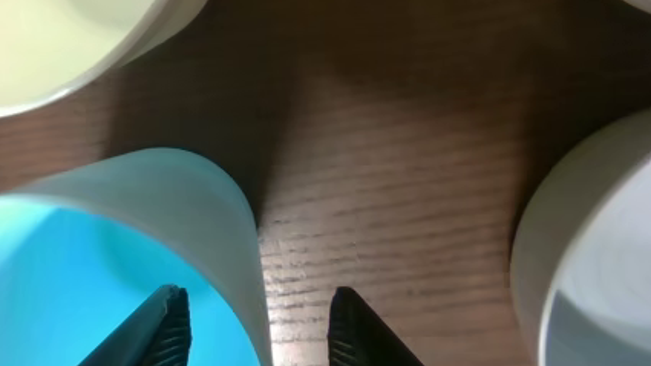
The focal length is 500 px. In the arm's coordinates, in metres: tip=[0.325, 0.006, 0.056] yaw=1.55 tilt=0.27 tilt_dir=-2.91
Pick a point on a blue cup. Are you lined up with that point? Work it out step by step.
Blue cup: at (14, 279)
Spot straight below the gripper: (267, 217)
Gap right in the image ≈ -0.060 m
Gap up in the image ≈ -0.003 m
Image right, in the arm's axes = (cos(yaw), sin(yaw)) = (cos(1.55), sin(1.55)) = (0.021, 1.000)
Image up, in the arm's axes = (-sin(yaw), cos(yaw)) = (-1.000, 0.021)
Move = gap right × image right + gap up × image up = -0.060 × (0.021, 1.000) + (-0.003) × (-1.000, 0.021) = (0.002, -0.060) m
Goal = tip + move = (0.325, 0.006) + (0.002, -0.060) = (0.327, -0.054) m
Length of the move = √(0.002² + (-0.060)²) = 0.060 m
Lined up (within 0.02 m)? 0.060 ≥ 0.02, so no
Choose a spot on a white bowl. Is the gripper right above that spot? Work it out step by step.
White bowl: at (630, 248)
Spot straight below the gripper: (267, 217)
Gap right in the image ≈ 0.111 m
Gap up in the image ≈ -0.007 m
Image right, in the arm's axes = (cos(yaw), sin(yaw)) = (cos(1.55), sin(1.55)) = (0.021, 1.000)
Image up, in the arm's axes = (-sin(yaw), cos(yaw)) = (-1.000, 0.021)
Move = gap right × image right + gap up × image up = 0.111 × (0.021, 1.000) + (-0.007) × (-1.000, 0.021) = (0.009, 0.111) m
Goal = tip + move = (0.325, 0.006) + (0.009, 0.111) = (0.334, 0.117) m
Length of the move = √(0.009² + 0.111²) = 0.111 m
Lined up (within 0.02 m)? 0.111 ≥ 0.02, so no
